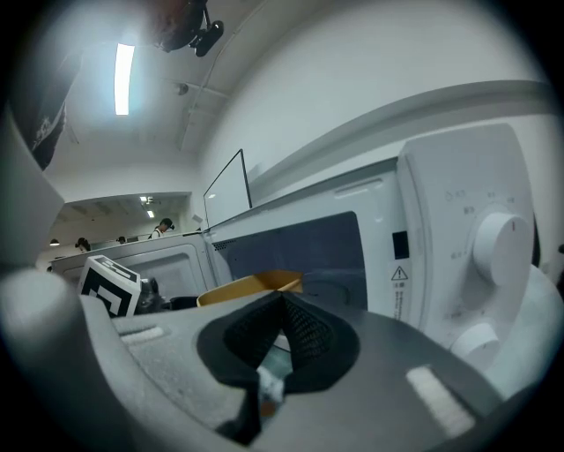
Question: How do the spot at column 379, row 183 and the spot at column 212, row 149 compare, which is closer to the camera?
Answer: spot at column 379, row 183

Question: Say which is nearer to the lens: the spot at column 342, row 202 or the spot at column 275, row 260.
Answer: spot at column 342, row 202

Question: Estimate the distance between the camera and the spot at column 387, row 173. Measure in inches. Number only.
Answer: 3.4

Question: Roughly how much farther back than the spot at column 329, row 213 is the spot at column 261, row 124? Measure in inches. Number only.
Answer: 37.0

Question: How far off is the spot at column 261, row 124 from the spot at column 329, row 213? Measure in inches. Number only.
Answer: 52.8

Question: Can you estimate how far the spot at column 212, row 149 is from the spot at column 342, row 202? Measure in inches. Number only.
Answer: 95.3

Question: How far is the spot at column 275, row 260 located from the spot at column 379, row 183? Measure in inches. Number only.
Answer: 16.2

